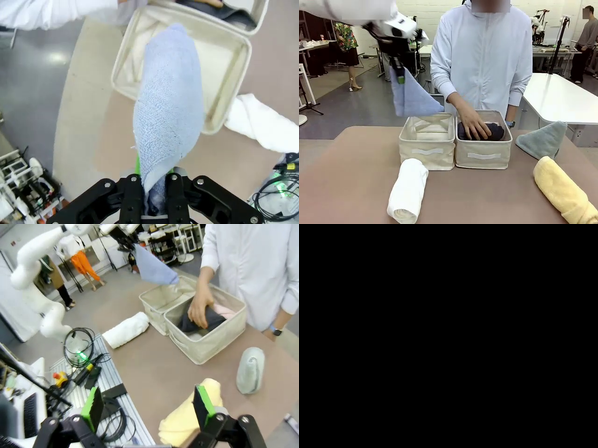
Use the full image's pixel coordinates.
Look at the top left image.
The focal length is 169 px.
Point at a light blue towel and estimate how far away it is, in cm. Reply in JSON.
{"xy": [169, 112], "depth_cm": 13.4}
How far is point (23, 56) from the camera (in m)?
1.943
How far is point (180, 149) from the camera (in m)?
0.123
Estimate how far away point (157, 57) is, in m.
0.182
